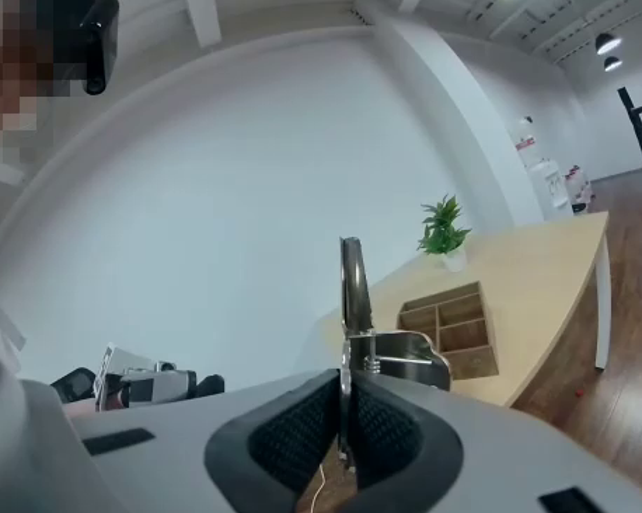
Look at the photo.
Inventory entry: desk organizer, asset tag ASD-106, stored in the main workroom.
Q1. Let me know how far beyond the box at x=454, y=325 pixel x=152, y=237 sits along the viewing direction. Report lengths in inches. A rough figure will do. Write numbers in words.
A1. Twenty-nine inches

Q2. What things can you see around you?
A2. I can see a shiny metal object in my gripper, a table with a potted plant and a wooden compartment box, white walls and a wooden floor.

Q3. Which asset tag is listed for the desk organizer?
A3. ASD-106

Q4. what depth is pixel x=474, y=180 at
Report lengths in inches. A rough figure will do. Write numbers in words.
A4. Fifty inches

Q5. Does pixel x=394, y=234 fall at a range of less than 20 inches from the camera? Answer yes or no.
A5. No

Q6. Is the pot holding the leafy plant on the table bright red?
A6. No, the pot is white.

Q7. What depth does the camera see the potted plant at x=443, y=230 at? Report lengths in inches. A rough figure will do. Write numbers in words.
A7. Twenty-seven inches

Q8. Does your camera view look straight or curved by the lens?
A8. Curved, like a wide-angle fisheye view.

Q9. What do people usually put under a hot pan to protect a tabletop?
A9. A trivet or heat-resistant mat.

